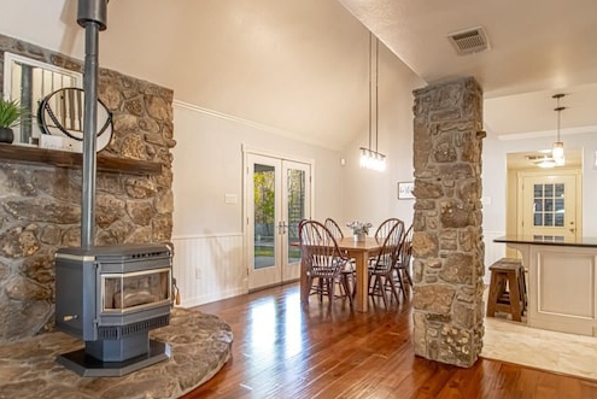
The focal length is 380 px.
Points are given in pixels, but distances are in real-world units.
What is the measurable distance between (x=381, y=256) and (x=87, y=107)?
365 centimetres

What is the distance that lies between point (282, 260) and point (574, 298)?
3767 millimetres

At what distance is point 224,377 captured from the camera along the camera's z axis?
2.54m

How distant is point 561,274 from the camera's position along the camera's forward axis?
142 inches

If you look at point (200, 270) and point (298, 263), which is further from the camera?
point (298, 263)

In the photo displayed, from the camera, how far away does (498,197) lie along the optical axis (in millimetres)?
5837

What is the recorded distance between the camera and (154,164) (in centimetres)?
360

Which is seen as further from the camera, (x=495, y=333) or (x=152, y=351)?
(x=495, y=333)

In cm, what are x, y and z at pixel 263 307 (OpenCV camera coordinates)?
(-41, 129, 441)

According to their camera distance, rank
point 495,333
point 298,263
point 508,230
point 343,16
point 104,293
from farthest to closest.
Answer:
point 508,230 > point 298,263 > point 343,16 > point 495,333 > point 104,293

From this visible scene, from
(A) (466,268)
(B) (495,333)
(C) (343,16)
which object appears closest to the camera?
(A) (466,268)

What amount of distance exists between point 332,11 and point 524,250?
321 cm

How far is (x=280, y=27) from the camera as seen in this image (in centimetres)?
411

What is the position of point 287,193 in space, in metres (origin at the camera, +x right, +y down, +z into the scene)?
(-0.17, -0.09, 6.03)

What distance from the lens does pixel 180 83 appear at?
4141mm

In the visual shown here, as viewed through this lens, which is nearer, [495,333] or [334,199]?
[495,333]

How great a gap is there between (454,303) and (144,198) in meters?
2.97

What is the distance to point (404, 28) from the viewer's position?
7.31ft

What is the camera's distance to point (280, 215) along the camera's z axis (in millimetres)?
5889

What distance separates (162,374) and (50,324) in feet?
4.52

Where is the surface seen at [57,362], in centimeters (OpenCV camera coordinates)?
(-161, 109, 248)

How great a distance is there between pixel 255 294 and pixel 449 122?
11.2 ft

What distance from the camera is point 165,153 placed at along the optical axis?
401 cm
